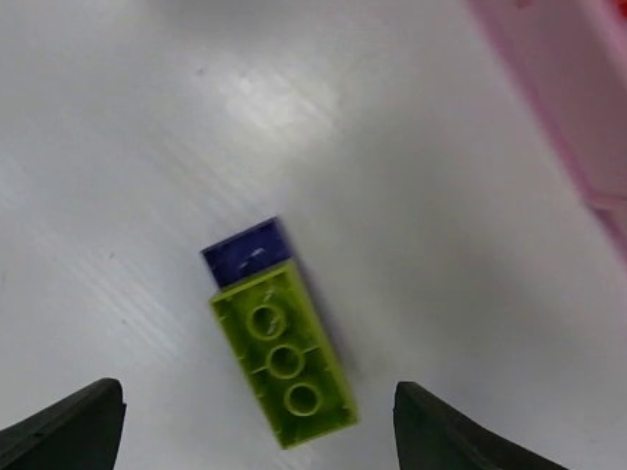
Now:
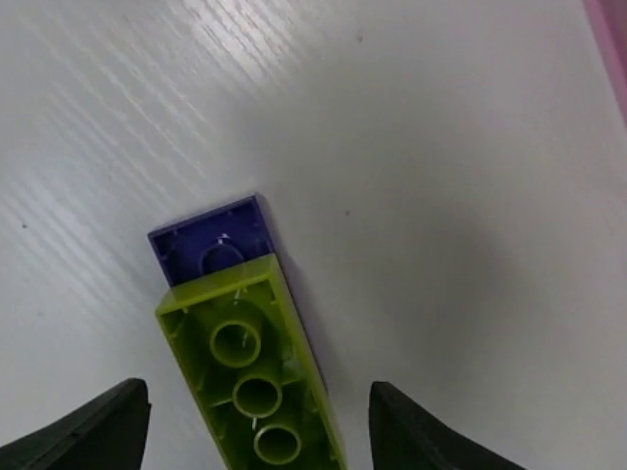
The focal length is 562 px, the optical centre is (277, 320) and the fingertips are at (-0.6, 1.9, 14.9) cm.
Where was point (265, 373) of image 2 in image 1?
[290, 343]
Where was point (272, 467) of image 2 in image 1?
[300, 418]
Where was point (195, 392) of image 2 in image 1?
[240, 360]
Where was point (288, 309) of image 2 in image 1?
[303, 296]
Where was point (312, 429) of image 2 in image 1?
[327, 384]
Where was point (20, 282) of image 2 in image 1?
[109, 298]
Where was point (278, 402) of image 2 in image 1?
[301, 365]
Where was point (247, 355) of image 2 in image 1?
[275, 330]
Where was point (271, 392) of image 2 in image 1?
[295, 358]
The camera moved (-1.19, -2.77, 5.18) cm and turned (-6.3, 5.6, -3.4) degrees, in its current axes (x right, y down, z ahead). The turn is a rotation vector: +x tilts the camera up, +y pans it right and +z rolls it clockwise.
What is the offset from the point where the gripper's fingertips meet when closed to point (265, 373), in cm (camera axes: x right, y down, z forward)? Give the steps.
Same point in image 1: (290, 343)
Lens distortion: small
Corrected for the turn = (290, 343) rotated by (6.3, -5.6, 3.4) degrees = (235, 280)
Parallax in y = 280 - 373 = -93 px
Pixels from centre = 280 - 320 = -40 px
Depth = (focal length * move down - pixels from centre * move ahead) / parallax = (562 * (-2.77) - (-40) * 5.18) / (-93) = (-1556.74 - (-207.2)) / (-93) = -1349.54 / (-93) = 14.5 cm
Right of the camera = (x - centre x) * depth / focal length = (265 - 277) * 14.5 / 562 = -0.3 cm
Down from the camera = (y - centre y) * depth / focal length = (373 - 320) * 14.5 / 562 = 1.4 cm
From the fingertips = (right, down, depth) - fingertips = (-0.3, 1.4, 14.5) - (-0.6, 1.9, 14.9) = (0.3, -0.5, -0.4) cm
Between the fingers? yes
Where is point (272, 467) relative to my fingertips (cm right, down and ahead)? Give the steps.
Same point in image 1: (300, 418)
Lens distortion: small
Corrected for the turn = (300, 418) rotated by (6.3, -5.6, 3.4) degrees = (241, 355)
Parallax in y = 355 - 467 = -112 px
Pixels from centre = 355 - 320 = 35 px
Depth = (focal length * move down - pixels from centre * move ahead) / parallax = (562 * (-2.77) - 35 * 5.18) / (-112) = (-1556.74 - 181.3) / (-112) = -1738.04 / (-112) = 15.5 cm
Right of the camera = (x - centre x) * depth / focal length = (272 - 277) * 15.5 / 562 = -0.1 cm
Down from the camera = (y - centre y) * depth / focal length = (467 - 320) * 15.5 / 562 = 4.1 cm
From the fingertips = (right, down, depth) - fingertips = (-0.1, 4.1, 15.5) - (-0.6, 1.9, 14.9) = (0.5, 2.2, 0.6) cm
Between the fingers? no
